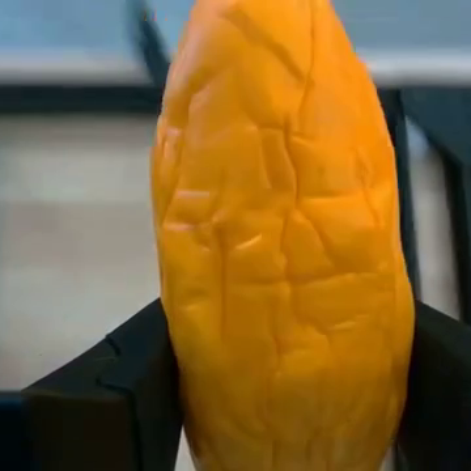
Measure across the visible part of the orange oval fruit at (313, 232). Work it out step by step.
Physical size: about 4.3 cm
Edge pixels: (157, 247), (398, 224)
Size in pixels = sqrt((398 - 157)^2 + (247 - 224)^2) = 242 px
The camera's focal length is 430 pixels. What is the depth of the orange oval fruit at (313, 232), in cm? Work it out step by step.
Depth = focal length * physical size / size in pixels = 430 * 4.3 / 242 = 7.6 cm
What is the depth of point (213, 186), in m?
0.07
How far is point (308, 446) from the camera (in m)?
0.07
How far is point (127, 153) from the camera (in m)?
0.27
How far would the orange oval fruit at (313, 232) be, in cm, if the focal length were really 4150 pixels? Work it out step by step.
Depth = focal length * physical size / size in pixels = 4150 * 4.3 / 242 = 73.7 cm
